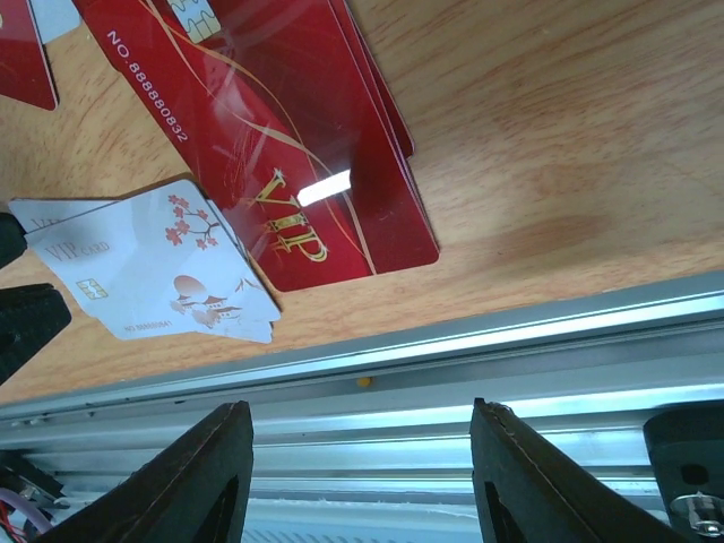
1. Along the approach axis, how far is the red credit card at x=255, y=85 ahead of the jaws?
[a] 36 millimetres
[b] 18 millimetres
a
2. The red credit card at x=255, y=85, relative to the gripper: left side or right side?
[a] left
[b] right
a
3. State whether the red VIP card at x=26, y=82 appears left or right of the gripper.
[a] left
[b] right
a
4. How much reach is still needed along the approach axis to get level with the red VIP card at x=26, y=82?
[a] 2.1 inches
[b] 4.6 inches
a
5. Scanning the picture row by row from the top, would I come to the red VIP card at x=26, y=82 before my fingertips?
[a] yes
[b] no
a
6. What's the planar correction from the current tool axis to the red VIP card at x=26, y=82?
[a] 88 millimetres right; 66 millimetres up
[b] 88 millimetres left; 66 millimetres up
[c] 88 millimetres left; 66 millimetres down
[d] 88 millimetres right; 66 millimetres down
b
